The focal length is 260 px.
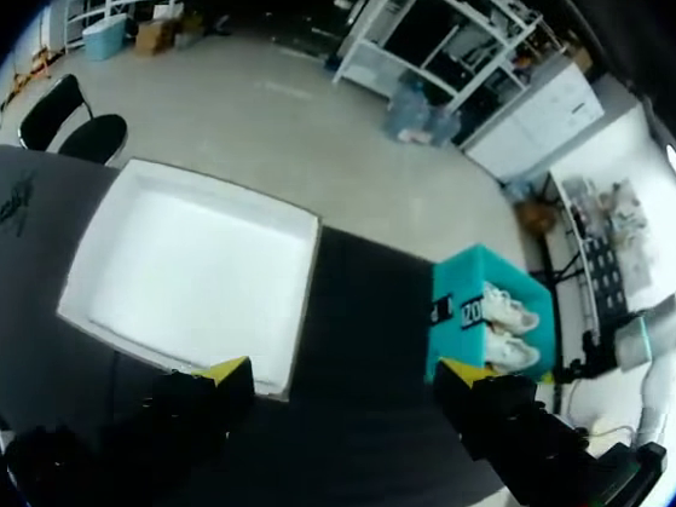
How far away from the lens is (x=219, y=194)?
376 mm

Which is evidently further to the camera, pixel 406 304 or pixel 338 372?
pixel 406 304

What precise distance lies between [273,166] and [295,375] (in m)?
1.377

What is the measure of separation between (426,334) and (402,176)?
5.380 feet

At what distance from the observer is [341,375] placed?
1.400ft

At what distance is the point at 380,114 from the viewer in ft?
7.218

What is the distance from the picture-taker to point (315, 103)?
6.270 ft

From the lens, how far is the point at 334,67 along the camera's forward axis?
2185 millimetres

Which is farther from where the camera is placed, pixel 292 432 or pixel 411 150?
pixel 411 150

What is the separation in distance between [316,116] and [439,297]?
71.22 inches

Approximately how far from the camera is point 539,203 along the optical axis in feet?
8.014

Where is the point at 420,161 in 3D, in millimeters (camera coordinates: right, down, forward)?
(733, -838, 2121)

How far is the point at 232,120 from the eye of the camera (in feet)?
4.981

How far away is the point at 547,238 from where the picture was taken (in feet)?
8.650

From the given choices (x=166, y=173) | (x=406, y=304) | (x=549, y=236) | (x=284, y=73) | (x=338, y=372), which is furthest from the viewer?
(x=549, y=236)

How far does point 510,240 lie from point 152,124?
11.240 feet

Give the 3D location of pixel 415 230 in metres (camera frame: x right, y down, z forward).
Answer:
(0.544, -0.166, 1.744)

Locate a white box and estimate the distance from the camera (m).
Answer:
(190, 272), 0.383 m
